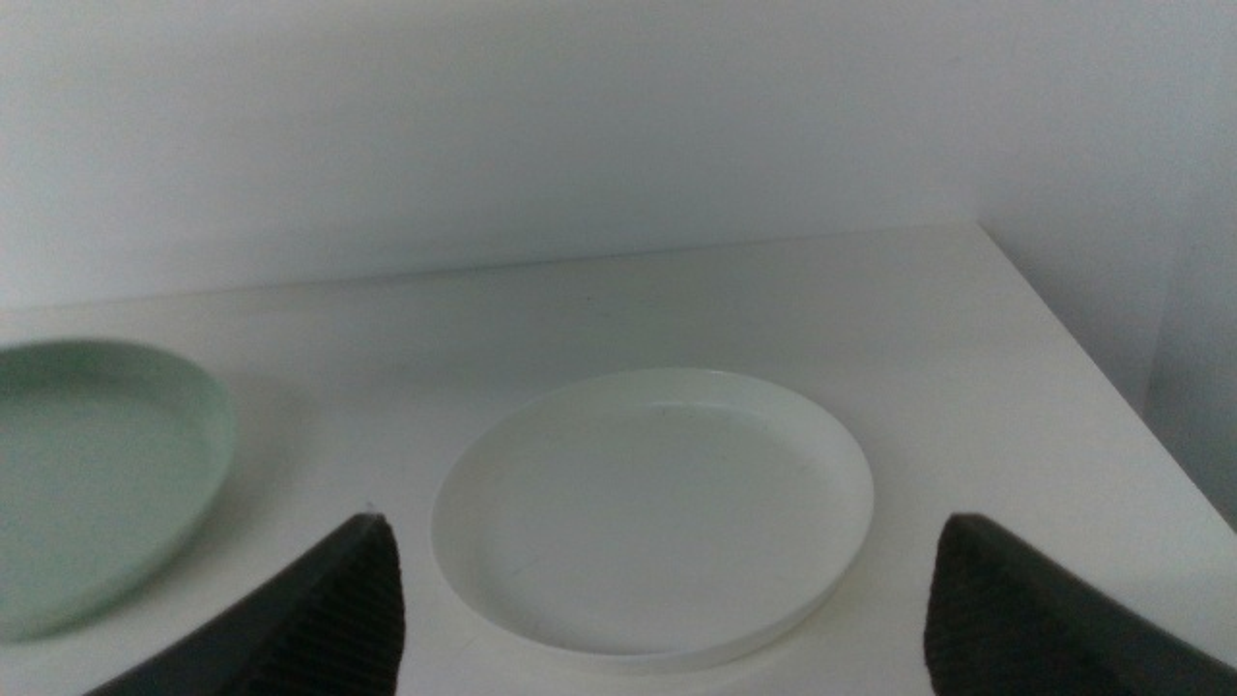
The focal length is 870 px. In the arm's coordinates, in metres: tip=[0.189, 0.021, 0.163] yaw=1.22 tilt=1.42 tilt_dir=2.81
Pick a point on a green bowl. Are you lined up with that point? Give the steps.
Green bowl: pixel (87, 464)
Where the gripper would land if lowered straight down: below the picture
Gap right in the picture ≈ -0.303 m
Gap up in the picture ≈ 0.283 m
Picture right, in the arm's axes = (cos(yaw), sin(yaw)) = (cos(1.22), sin(1.22)) = (0.344, 0.939)
Picture up, in the arm's axes = (-sin(yaw), cos(yaw)) = (-0.939, 0.344)
Move = gap right × picture right + gap up × picture up = -0.303 × (0.344, 0.939) + 0.283 × (-0.939, 0.344) = (-0.370, -0.187) m
New position = tip + move = (0.189, 0.021) + (-0.370, -0.187) = (-0.181, -0.166) m
Length of the move = √((-0.370)² + (-0.187)²) = 0.415 m
Lined up (within 0.02 m)? 0.415 ≥ 0.02, so no
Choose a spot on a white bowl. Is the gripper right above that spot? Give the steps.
White bowl: pixel (658, 505)
Where the gripper would land if lowered straight down: below the picture
Gap right in the picture ≈ -0.005 m
Gap up in the picture ≈ 0.210 m
Picture right, in the arm's axes = (cos(yaw), sin(yaw)) = (cos(1.22), sin(1.22)) = (0.344, 0.939)
Picture up, in the arm's axes = (-sin(yaw), cos(yaw)) = (-0.939, 0.344)
Move = gap right × picture right + gap up × picture up = -0.005 × (0.344, 0.939) + 0.210 × (-0.939, 0.344) = (-0.199, 0.068) m
New position = tip + move = (0.189, 0.021) + (-0.199, 0.068) = (-0.010, 0.089) m
Length of the move = √((-0.199)² + 0.068²) = 0.210 m
Lined up (within 0.02 m)? 0.210 ≥ 0.02, so no
